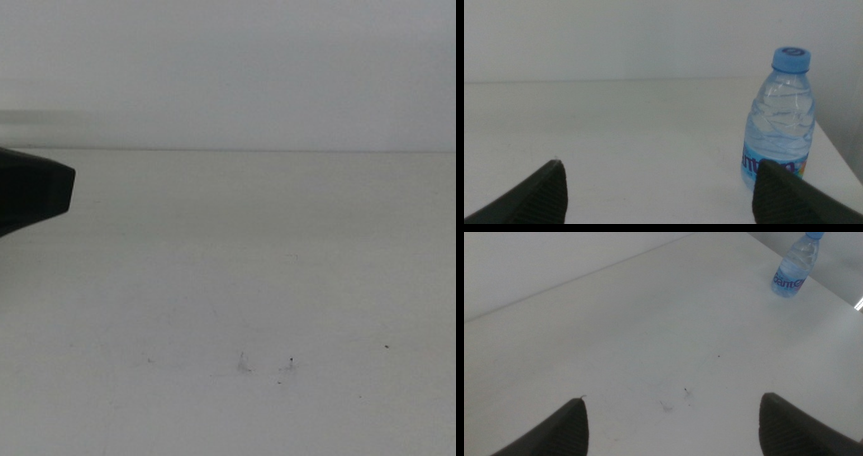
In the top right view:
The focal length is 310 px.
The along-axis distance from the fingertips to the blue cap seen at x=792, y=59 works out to 16.6 centimeters.
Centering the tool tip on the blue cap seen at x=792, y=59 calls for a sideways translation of 12.1 centimeters to the right.
